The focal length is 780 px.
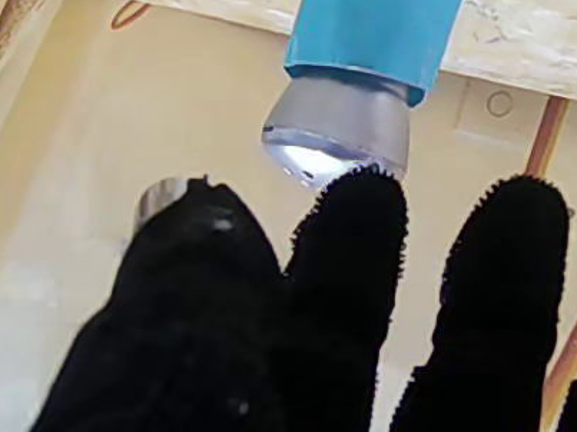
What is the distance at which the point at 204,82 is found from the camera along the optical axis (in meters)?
0.50

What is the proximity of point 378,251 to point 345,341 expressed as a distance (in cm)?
1.5

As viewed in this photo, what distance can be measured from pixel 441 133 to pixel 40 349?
27.4 centimetres

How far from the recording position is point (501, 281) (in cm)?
11.9

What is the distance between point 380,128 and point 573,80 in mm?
211

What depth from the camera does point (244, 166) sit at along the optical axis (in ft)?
1.56

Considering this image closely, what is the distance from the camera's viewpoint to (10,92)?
536mm

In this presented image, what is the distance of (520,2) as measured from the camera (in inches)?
11.32

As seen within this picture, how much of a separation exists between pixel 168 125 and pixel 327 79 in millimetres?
321

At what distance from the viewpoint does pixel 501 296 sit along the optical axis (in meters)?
0.12

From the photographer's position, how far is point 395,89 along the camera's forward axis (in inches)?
7.49

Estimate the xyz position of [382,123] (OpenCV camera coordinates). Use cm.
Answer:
(2.3, -2.2, 19.0)

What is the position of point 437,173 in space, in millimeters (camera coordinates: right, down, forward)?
(85, -24, 438)

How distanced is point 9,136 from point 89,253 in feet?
0.33

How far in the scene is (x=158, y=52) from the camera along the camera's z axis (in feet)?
1.68

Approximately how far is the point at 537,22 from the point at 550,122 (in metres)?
0.13

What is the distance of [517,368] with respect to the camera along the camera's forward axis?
0.378 ft

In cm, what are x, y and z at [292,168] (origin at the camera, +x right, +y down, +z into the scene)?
(0.2, -1.2, 20.1)
